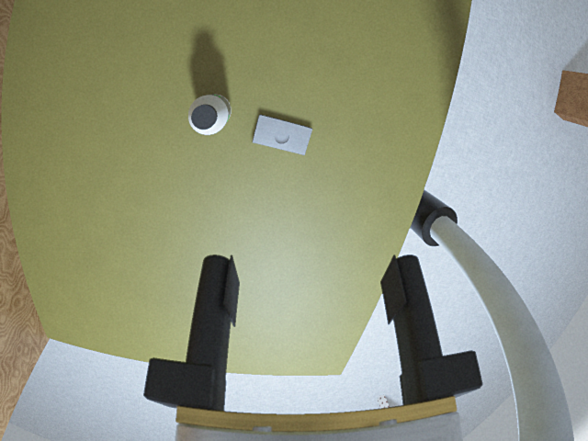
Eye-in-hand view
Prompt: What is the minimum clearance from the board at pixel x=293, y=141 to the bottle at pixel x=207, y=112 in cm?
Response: 4

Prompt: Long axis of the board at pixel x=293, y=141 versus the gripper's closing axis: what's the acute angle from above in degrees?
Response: 16

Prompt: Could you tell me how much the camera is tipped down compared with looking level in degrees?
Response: 63

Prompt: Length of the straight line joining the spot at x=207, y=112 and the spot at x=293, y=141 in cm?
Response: 16

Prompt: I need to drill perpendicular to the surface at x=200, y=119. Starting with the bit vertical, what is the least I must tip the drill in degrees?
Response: 0

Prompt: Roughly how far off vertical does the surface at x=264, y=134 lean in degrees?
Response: 90

